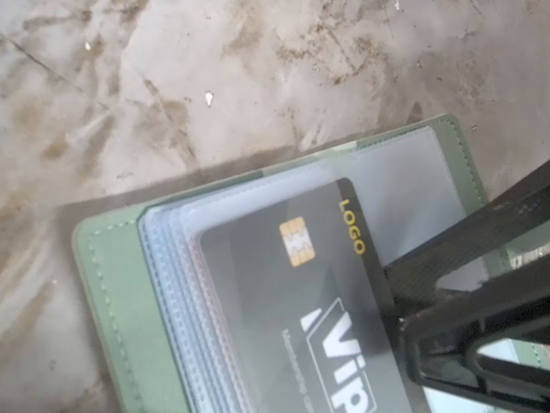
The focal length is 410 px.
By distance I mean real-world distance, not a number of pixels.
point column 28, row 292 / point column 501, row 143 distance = 211 millimetres
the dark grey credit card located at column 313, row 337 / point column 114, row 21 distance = 96 millimetres
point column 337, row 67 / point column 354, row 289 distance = 80 millimetres
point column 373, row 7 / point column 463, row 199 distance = 79 millimetres
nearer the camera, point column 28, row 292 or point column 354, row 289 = point column 28, row 292
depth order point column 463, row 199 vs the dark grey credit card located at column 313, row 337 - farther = point column 463, row 199
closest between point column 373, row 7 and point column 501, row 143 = point column 373, row 7
